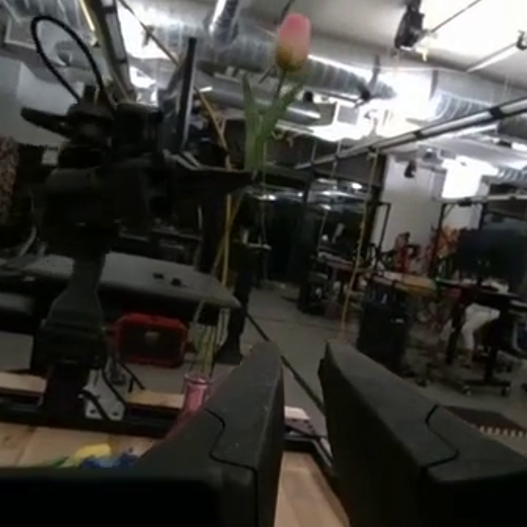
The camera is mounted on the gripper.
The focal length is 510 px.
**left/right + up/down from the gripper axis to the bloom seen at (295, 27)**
Right 2.3 centimeters, up 10.4 centimeters.

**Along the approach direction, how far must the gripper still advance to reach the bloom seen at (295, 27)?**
41.4 centimeters.

